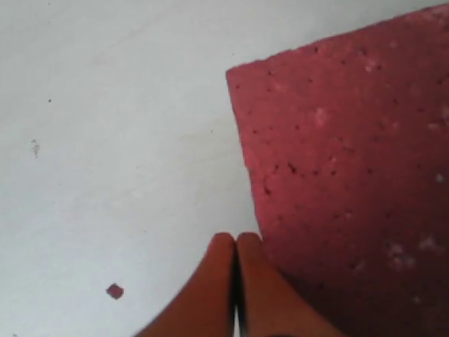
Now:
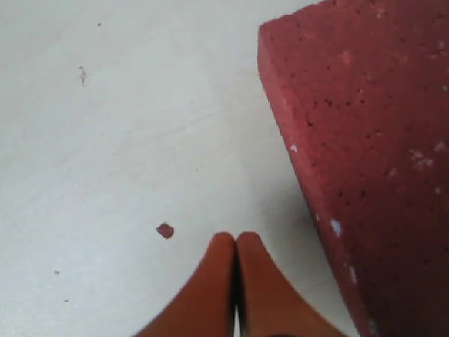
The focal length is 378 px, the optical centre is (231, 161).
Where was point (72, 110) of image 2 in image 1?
[25, 181]
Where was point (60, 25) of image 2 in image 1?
[14, 102]
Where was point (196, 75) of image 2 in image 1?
[140, 142]
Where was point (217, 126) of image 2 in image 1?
[160, 188]
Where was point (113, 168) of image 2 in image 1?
[64, 233]
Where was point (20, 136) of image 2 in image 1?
out of view
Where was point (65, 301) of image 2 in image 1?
out of view
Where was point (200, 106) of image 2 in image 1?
[144, 171]
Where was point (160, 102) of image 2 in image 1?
[107, 169]
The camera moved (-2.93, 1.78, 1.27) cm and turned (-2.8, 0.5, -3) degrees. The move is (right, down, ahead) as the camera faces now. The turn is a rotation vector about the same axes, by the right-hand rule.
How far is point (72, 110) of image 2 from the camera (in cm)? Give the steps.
In image 1: (25, 181)
Lens distortion: small
With the camera's turn undone = (25, 181) rotated by (2.8, -0.5, 3) degrees = (21, 152)
Shift in x = 21 − 72 = -51 px
Pixels from centre = 21 − 231 = -210 px
Depth = (focal length × move right − pixels from centre × move ahead) / shift = (378 × (-2.93) − (-210) × 1.27) / (-51) = (-1107.54 − (-266.7)) / (-51) = -840.84 / (-51) = 16.5 cm
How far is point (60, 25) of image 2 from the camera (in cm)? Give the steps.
In image 1: (14, 102)
Lens distortion: small
With the camera's turn undone = (14, 102) rotated by (2.8, -0.5, 3) degrees = (11, 71)
Shift in x = 11 − 60 = -49 px
Pixels from centre = 11 − 231 = -220 px
Depth = (focal length × move right − pixels from centre × move ahead) / shift = (378 × (-2.93) − (-220) × 1.27) / (-49) = (-1107.54 − (-279.4)) / (-49) = -828.14 / (-49) = 16.9 cm
